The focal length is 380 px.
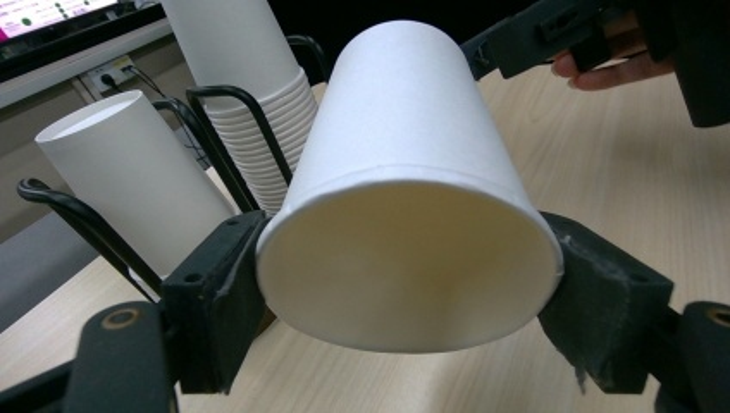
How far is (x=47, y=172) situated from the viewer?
1217mm

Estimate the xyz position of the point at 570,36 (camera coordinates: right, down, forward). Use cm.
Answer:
(9.0, -7.4, 16.2)

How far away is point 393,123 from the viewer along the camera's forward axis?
69 millimetres

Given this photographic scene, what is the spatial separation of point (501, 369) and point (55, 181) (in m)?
1.539

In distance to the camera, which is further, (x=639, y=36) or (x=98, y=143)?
(x=639, y=36)

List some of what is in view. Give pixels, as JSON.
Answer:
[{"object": "monitor", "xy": [52, 14]}]

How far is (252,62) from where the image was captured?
22.8cm

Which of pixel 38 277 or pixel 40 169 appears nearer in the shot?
pixel 40 169

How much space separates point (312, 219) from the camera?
62mm

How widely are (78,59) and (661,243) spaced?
153.3cm

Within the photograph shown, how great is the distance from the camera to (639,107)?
31.3 cm

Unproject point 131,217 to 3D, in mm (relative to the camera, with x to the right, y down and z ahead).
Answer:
(-120, 5, 190)

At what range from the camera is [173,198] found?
0.654 ft

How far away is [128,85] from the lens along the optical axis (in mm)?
1330

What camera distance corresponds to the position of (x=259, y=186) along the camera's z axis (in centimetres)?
27.4

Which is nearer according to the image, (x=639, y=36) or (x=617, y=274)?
(x=617, y=274)

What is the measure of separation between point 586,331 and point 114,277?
369 mm
